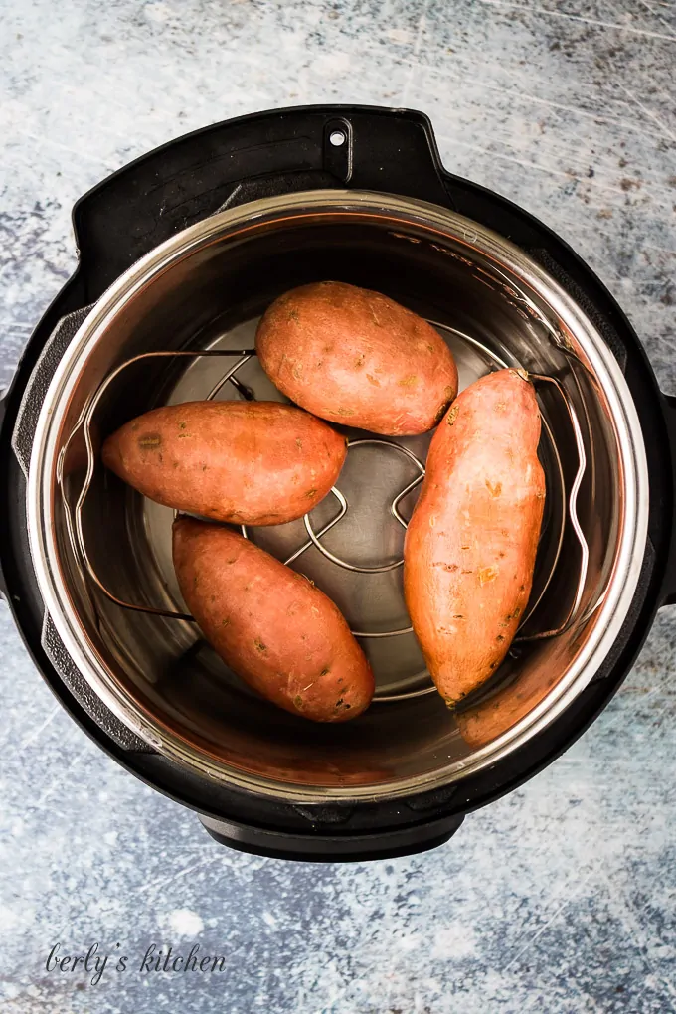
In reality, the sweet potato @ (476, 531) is 5.1 cm wide.
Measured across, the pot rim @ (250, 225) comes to 23.0 cm.
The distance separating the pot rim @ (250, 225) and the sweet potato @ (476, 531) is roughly 14.8 cm.
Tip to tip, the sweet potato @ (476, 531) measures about 13.6 cm.
